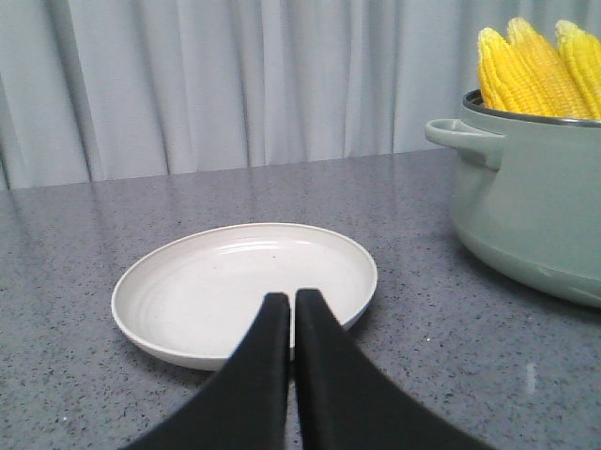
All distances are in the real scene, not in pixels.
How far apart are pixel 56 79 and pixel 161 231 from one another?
32.9cm

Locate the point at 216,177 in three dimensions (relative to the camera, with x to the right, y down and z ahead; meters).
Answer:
(-0.113, -0.043, 0.712)

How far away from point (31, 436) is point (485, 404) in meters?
0.25

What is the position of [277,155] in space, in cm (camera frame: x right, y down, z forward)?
(-2.1, -8.3, 76.0)

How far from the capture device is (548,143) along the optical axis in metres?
0.30

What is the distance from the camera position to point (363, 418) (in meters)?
0.07

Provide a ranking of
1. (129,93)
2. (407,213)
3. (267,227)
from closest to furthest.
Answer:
(267,227)
(407,213)
(129,93)

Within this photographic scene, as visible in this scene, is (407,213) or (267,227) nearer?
(267,227)

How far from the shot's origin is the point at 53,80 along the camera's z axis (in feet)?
2.25

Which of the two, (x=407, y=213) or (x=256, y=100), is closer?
(x=407, y=213)

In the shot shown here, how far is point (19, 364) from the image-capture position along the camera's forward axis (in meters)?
0.32

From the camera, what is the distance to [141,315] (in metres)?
0.34

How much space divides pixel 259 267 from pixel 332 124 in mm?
419

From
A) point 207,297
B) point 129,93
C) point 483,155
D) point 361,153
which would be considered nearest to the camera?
point 483,155

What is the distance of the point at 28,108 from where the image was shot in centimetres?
69.0

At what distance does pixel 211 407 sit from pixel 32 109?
0.74 m

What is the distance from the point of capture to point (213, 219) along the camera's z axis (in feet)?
1.80

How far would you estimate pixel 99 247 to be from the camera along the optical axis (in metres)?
0.50

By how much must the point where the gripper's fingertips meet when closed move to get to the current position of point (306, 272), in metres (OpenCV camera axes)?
(0.013, 0.026, 0.270)

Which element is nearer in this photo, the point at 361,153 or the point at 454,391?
the point at 454,391

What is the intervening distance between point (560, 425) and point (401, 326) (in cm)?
11.0

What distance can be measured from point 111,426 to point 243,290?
0.14 meters

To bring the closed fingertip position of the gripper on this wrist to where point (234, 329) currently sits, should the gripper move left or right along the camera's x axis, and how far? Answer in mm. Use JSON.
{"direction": "left", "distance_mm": 39}

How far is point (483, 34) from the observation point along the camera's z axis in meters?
0.42

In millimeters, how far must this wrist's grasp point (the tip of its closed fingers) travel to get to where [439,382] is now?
193

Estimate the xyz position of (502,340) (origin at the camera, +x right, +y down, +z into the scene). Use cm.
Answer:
(13.8, 8.8, 30.7)

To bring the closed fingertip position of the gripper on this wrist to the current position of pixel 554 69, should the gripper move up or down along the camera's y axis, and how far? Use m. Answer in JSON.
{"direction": "up", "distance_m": 0.149}
